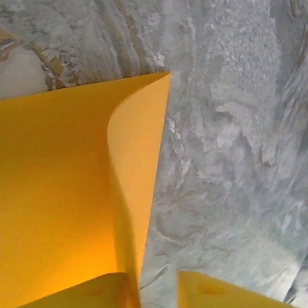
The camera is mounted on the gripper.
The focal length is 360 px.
The lateral correction needed for the paper located at (12, 200) is to the left.
The range from the camera to the paper located at (12, 200) is four inches.
In this camera frame, the fingers aim at the paper located at (12, 200) once they move up.
